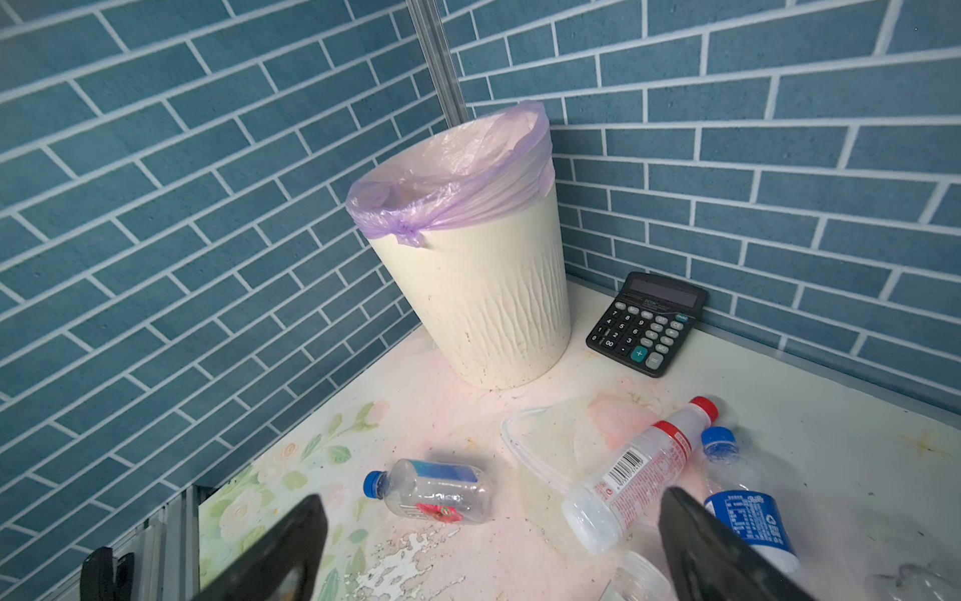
[request] Operator check: the blue-labelled bottle at <739, 502> left or right of TCP?
[reply] right
[request] How much more must the gripper move forward for its fingers to be level with the blue-labelled bottle at <739, 502>, in mm?
[reply] 129
